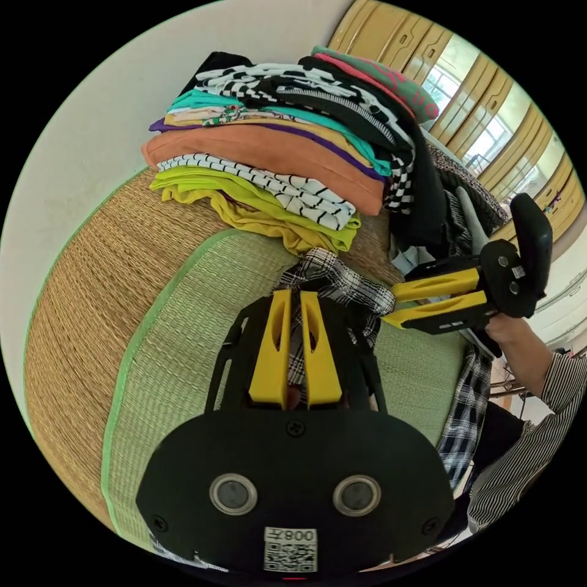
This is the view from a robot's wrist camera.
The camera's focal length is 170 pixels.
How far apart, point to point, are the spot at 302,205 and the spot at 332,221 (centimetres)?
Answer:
3.7 cm
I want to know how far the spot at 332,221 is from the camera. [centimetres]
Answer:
16.9 cm
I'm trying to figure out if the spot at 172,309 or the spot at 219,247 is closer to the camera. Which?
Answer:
the spot at 172,309
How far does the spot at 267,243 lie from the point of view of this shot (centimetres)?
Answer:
20.9 cm
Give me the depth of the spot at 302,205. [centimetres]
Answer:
17.2 cm
